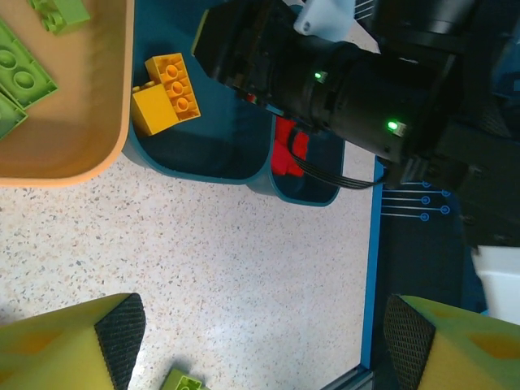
Is the orange tub @ (81, 166) located on the left relative to the gripper in this image?
(1) Yes
(2) No
-> (1) Yes
Find the distance between the orange tub @ (81, 166) and the camera.
(1) 22.8 cm
(2) 36.0 cm
(3) 56.8 cm
(4) 89.5 cm
-> (1) 22.8 cm
